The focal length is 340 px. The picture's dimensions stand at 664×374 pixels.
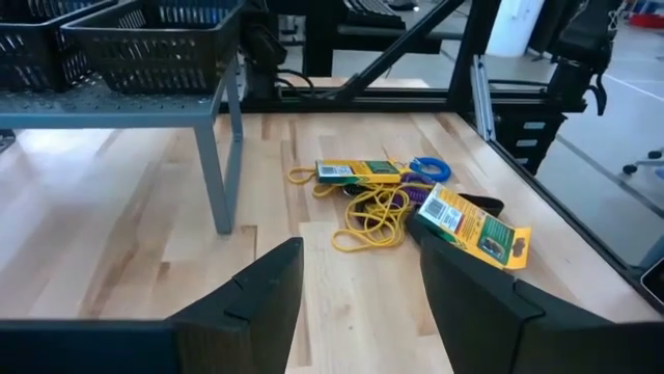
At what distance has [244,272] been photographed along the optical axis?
0.255 feet

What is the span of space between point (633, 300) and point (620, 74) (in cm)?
468.8

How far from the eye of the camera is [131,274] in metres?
0.297

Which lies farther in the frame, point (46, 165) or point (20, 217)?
point (46, 165)

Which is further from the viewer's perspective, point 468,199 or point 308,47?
point 308,47

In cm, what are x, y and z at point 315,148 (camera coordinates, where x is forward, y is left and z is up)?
(49.3, 2.8, 6.2)

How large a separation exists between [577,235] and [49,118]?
515 mm

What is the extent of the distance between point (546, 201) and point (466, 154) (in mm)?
128

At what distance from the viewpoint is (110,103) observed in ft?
0.865

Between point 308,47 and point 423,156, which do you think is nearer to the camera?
point 423,156

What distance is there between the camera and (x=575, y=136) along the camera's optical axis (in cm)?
242.2

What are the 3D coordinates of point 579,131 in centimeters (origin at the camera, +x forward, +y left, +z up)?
(250.4, -184.0, 44.3)

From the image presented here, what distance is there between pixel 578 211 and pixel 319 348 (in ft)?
6.448

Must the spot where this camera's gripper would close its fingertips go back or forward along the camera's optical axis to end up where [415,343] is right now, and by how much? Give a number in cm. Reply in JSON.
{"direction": "forward", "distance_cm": 15.5}

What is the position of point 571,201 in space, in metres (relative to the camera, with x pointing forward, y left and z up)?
(1.811, -1.285, -0.058)

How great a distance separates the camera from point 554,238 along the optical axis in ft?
1.221

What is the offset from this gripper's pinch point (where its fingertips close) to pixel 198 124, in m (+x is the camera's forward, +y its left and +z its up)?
(0.156, 0.118, 0.071)

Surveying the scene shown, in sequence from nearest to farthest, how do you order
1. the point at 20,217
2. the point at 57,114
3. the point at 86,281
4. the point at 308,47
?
the point at 57,114
the point at 86,281
the point at 20,217
the point at 308,47

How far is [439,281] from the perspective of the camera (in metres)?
0.092

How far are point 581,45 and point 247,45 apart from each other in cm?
57.7

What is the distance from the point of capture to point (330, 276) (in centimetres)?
31.1

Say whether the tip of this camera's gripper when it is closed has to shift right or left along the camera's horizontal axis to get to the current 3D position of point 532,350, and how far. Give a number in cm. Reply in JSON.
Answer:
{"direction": "right", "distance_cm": 2.4}

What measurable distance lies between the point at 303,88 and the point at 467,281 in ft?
1.921

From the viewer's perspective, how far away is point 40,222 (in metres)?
0.338

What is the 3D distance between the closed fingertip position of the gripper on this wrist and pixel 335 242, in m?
0.237

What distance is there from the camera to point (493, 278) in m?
0.075

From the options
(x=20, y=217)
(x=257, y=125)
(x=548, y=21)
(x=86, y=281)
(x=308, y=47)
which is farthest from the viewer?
(x=548, y=21)
